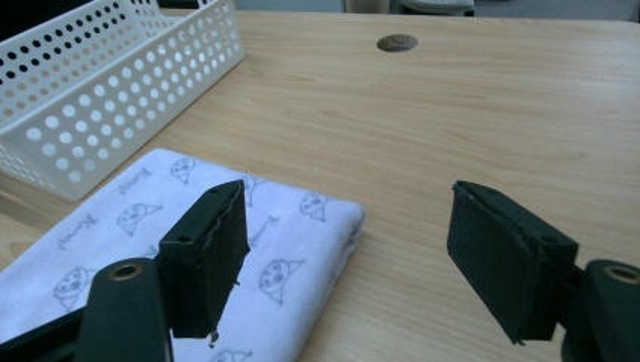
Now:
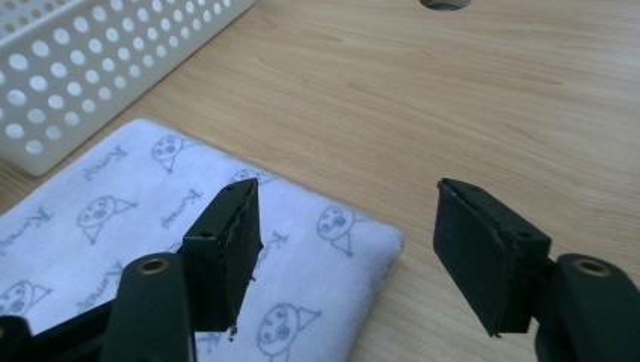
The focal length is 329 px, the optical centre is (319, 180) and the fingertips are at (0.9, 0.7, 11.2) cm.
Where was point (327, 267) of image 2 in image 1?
[308, 231]
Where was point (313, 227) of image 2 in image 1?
[297, 208]
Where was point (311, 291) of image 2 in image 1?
[297, 248]
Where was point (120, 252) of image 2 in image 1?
[152, 239]
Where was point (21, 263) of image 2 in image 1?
[78, 254]
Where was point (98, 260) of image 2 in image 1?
[136, 246]
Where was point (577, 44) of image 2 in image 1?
[497, 69]
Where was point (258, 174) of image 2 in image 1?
[254, 178]
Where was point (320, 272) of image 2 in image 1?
[303, 235]
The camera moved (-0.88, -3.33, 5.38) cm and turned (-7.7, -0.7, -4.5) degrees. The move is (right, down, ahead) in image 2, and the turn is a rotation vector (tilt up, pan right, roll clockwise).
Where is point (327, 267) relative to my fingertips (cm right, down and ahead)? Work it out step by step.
Match in image 1: (308, 231)
Lens distortion: small
With the camera's turn undone = (308, 231) rotated by (7.7, 0.7, 4.5) degrees = (310, 186)
Disparity in y = 186 - 267 = -81 px
Pixels from centre = 186 - 180 = 6 px
Depth = (focal length × move down - pixels from centre × move ahead) / disparity = (329 × (-3.33) - 6 × 5.38) / (-81) = (-1095.57 - 32.28) / (-81) = -1127.85 / (-81) = 13.9 cm
Right of the camera = (x - centre x) × depth / focal length = (327 - 319) × 13.9 / 329 = 0.3 cm
Down from the camera = (y - centre y) × depth / focal length = (267 - 180) × 13.9 / 329 = 3.7 cm
Offset = (right, down, depth) - fingertips = (0.3, 3.7, 13.9) - (0.9, 0.7, 11.2) = (-0.6, 3.0, 2.7) cm
Would closing now pinch that exact spot? no
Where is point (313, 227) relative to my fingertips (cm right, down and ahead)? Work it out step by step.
Match in image 1: (297, 208)
Lens distortion: small
With the camera's turn undone = (297, 208) rotated by (7.7, 0.7, 4.5) degrees = (301, 162)
Disparity in y = 162 - 227 = -65 px
Pixels from centre = 162 - 180 = -18 px
Depth = (focal length × move down - pixels from centre × move ahead) / disparity = (329 × (-3.33) - (-18) × 5.38) / (-65) = (-1095.57 - (-96.84)) / (-65) = -998.73 / (-65) = 15.4 cm
Right of the camera = (x - centre x) × depth / focal length = (313 - 319) × 15.4 / 329 = -0.3 cm
Down from the camera = (y - centre y) × depth / focal length = (227 - 180) × 15.4 / 329 = 2.2 cm
Offset = (right, down, depth) - fingertips = (-0.3, 2.2, 15.4) - (0.9, 0.7, 11.2) = (-1.2, 1.5, 4.2) cm
Would closing now pinch that exact spot? no
